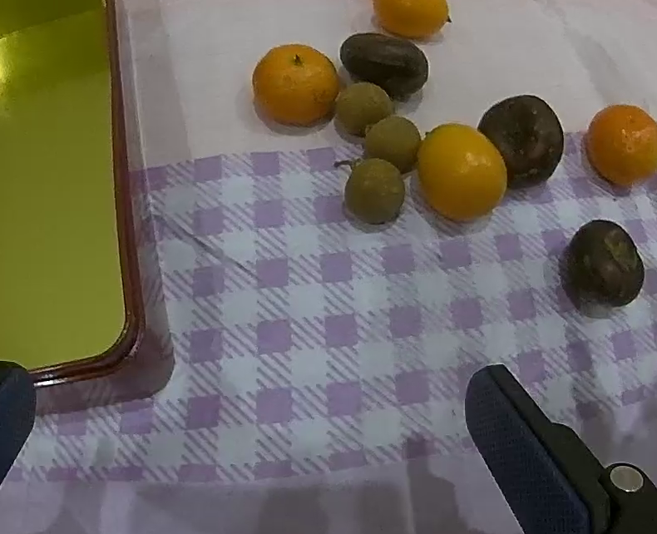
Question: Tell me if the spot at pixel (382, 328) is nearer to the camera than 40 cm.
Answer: yes

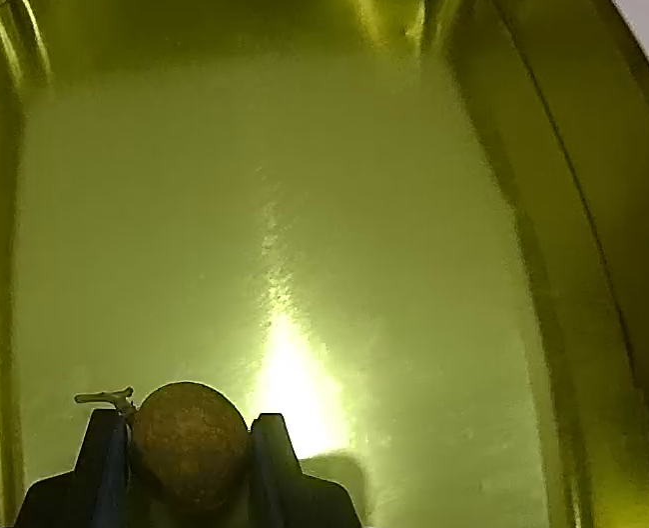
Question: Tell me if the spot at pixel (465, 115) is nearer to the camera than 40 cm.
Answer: yes

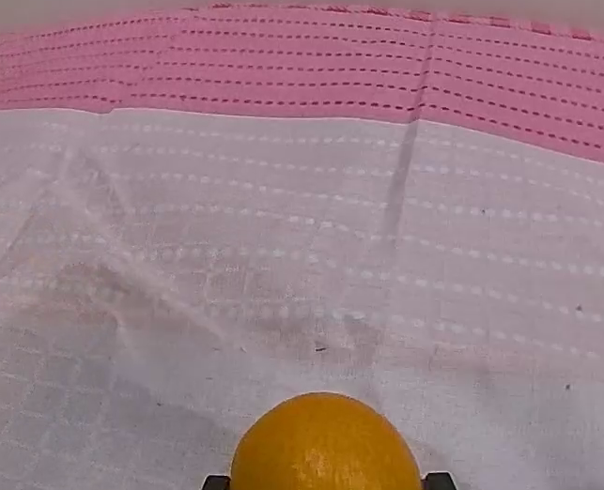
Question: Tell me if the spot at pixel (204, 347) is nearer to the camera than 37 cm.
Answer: yes

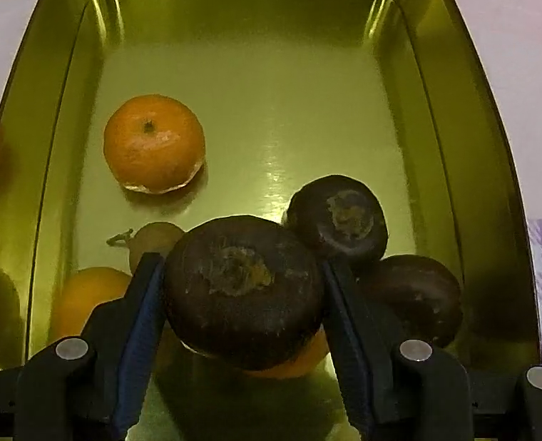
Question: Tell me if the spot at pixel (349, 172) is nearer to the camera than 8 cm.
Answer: no

